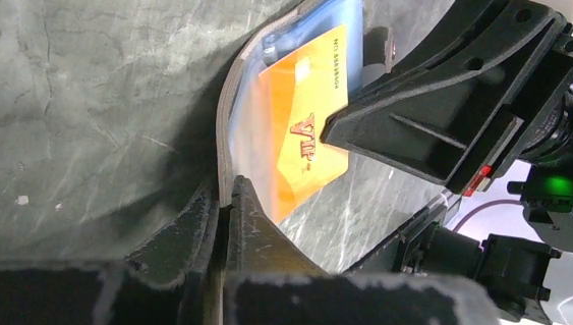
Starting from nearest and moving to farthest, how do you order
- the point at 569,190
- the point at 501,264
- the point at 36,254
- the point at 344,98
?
the point at 36,254, the point at 344,98, the point at 569,190, the point at 501,264

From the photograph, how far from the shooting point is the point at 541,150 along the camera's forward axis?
276 millimetres

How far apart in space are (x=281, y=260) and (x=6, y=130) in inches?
2.83

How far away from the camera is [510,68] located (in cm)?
22.3

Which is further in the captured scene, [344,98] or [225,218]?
[344,98]

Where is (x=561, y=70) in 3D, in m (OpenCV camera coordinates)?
(0.135, -0.046, 0.225)

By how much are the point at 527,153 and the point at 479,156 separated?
0.06 meters

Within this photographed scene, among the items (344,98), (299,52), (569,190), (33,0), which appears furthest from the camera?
(569,190)

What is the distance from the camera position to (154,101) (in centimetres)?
13.5

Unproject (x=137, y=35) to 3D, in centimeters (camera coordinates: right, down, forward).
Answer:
(-4.3, -3.7, 12.1)

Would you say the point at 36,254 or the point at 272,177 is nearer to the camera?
the point at 36,254

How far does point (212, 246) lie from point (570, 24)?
22.1 centimetres

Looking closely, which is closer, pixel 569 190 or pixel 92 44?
pixel 92 44

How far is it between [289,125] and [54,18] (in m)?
0.11

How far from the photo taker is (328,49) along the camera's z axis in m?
0.19

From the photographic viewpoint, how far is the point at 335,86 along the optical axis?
0.20m

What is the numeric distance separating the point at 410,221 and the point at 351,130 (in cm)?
32.8

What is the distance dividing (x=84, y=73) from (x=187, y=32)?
3.9 centimetres

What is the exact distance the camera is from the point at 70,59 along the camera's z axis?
0.348ft

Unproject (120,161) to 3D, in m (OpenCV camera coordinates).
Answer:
(-0.051, 0.000, 0.131)

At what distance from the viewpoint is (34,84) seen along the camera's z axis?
100 mm

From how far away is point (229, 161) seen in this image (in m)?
0.15

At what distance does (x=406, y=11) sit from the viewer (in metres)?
0.30
